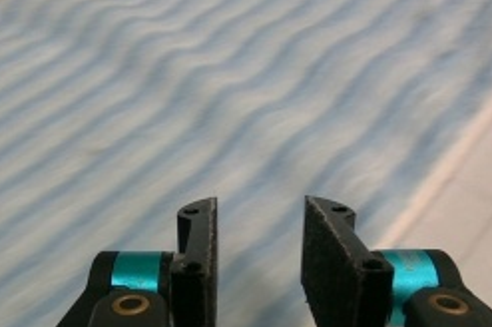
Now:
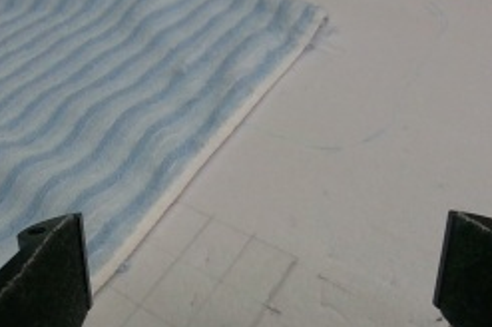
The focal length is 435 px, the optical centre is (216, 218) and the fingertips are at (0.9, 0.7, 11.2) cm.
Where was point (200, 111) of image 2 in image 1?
[464, 67]
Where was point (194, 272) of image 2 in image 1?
out of view
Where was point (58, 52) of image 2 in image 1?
out of view
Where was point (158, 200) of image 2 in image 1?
[432, 173]
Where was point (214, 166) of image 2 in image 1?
out of view
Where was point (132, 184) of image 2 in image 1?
[391, 150]
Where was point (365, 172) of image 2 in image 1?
out of view
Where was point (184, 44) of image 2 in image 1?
out of view
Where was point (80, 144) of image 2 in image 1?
[319, 95]
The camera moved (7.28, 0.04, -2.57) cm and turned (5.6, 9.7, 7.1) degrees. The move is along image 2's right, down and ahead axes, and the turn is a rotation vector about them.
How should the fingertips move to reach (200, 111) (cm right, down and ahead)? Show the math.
Same point in image 1: (464, 67)
Lens distortion: small
Without the rotation = (464, 67) rotated by (-5.6, -9.7, -7.1) degrees = (353, 100)
Parallax in x = 353 − 200 = 153 px
Pixels from centre = 353 − 216 = 137 px
Depth = (focal length × move right − pixels from centre × move ahead) ÷ parallax = (435 × 7.28 − 137 × (-2.57)) ÷ 153 = (3166.8 − (-352.09)) ÷ 153 = 3518.89 ÷ 153 = 23.0 cm
Right of the camera = (x − centre x) × depth ÷ focal length = (200 − 216) × 23.0 ÷ 435 = -0.8 cm
Down from the camera = (y − centre y) × depth ÷ focal length = (111 − 218) × 23.0 ÷ 435 = -5.7 cm
From the fingertips = (right, down, depth) − fingertips = (-0.8, -5.7, 23.0) − (0.9, 0.7, 11.2) = (-1.7, -6.4, 11.8) cm
If I closed now, would that point be between the fingertips? no
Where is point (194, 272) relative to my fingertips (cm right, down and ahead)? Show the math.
Same point in image 1: out of view, so can't triangulate
Depth by eye ≈ 16.5 cm
Right of the camera = (x − centre x) × depth ÷ focal length = (194 − 216) × 16.5 ÷ 435 = -0.8 cm
Down from the camera = (y − centre y) × depth ÷ focal length = (272 − 218) × 16.5 ÷ 435 = 2.0 cm
From the fingertips = (right, down, depth) − fingertips = (-0.8, 2.0, 16.5) − (0.9, 0.7, 11.2) = (-1.7, 1.3, 5.3) cm
If I closed now, would that point be between the fingertips? no
